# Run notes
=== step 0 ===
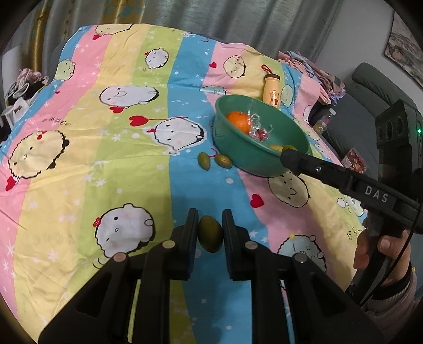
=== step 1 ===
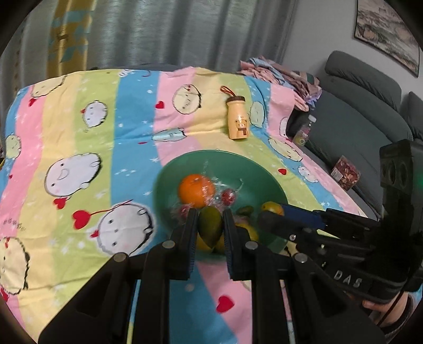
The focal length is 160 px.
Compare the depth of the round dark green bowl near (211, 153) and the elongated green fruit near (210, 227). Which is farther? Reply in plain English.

The round dark green bowl is more distant.

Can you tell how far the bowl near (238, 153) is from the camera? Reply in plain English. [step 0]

Estimated at 10.1 inches.

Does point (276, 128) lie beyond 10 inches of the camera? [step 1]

Yes.

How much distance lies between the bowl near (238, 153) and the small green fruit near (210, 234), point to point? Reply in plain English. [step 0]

~6.8 inches

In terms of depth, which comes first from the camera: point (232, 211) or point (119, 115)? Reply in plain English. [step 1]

That's point (232, 211).

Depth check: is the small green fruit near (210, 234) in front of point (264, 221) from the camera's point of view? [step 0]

Yes.

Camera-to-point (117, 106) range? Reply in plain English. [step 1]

Depth: 14.2 inches.

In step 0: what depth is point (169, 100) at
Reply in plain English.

The depth is 15.0 inches.

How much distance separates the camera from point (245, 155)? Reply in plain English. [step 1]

Approximately 17.9 inches.

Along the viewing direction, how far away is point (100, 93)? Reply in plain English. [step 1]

That's 12.7 inches.

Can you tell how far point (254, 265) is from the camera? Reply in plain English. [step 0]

It's roughly 2.5 inches from the lens.

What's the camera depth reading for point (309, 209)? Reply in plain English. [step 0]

Estimated at 10.3 inches.

